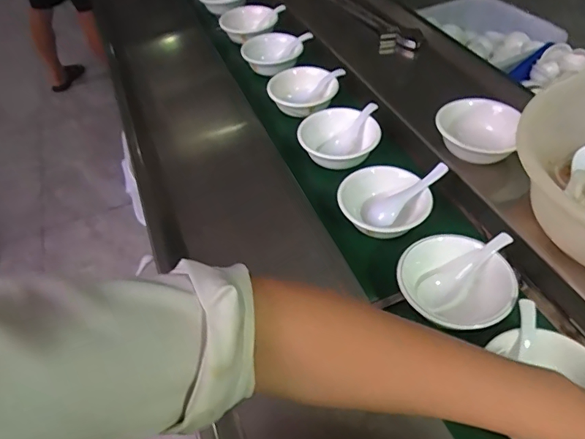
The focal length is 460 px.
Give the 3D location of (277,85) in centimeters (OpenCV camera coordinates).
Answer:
(-2.5, -22.6, 76.7)

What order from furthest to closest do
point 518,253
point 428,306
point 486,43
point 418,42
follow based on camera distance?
point 486,43 → point 418,42 → point 518,253 → point 428,306

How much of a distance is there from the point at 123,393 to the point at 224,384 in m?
0.049

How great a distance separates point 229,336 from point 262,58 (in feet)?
2.321

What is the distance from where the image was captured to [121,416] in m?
0.213

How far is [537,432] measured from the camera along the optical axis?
264 millimetres

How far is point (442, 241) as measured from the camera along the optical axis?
496 millimetres

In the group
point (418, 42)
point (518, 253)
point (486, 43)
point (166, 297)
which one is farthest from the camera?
point (486, 43)

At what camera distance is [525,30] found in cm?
194.8

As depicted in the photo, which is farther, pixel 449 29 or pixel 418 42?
pixel 449 29

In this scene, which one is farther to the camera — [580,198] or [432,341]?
[580,198]

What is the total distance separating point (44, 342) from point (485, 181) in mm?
533

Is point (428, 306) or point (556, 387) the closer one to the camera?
point (556, 387)

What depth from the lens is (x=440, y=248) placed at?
0.498 m

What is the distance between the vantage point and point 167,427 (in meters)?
0.239

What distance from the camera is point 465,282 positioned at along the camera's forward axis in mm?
481

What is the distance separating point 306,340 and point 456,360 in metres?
0.092

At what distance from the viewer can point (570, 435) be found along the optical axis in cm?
26.1

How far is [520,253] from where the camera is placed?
1.743ft

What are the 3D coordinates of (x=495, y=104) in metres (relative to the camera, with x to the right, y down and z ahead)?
(0.262, -0.148, 0.589)

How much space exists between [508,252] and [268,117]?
419 millimetres

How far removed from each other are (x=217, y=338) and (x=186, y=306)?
0.023 metres

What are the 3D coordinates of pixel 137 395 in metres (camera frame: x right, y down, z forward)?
(-0.072, 0.082, 0.213)
